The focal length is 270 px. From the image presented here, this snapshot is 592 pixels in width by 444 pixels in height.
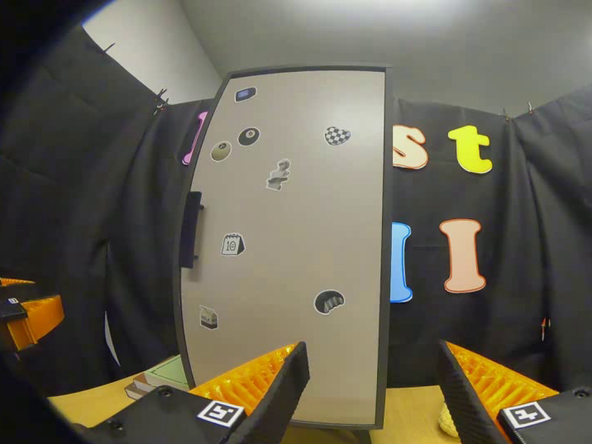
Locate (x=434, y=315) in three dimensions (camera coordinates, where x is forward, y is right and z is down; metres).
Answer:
(0.866, 0.520, 0.417)

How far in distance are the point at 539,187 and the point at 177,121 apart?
1554 millimetres

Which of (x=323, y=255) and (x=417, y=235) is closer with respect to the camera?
(x=323, y=255)

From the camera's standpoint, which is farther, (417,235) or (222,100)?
(417,235)

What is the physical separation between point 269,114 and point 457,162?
32.04 inches

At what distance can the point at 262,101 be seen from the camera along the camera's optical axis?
1.639 feet

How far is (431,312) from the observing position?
2.861 ft

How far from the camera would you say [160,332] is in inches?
33.82

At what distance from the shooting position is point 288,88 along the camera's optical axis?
0.49 m

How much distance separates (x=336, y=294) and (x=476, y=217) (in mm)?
787

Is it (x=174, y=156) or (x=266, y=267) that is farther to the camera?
(x=174, y=156)

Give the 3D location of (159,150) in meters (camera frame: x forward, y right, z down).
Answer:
(1.063, -0.644, -0.364)

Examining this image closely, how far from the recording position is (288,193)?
0.44m

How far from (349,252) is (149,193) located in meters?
0.96

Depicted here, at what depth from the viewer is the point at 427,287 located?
888 millimetres

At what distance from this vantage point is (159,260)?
0.94 metres

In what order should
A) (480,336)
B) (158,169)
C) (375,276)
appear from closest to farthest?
1. (375,276)
2. (480,336)
3. (158,169)

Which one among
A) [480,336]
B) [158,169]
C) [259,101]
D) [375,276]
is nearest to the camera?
[375,276]

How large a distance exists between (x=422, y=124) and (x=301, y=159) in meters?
0.82

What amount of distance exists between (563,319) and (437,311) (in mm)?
497

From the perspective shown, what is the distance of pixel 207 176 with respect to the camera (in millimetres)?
479

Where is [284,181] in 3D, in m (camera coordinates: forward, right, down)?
(0.445, -0.021, -0.077)

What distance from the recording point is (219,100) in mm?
528
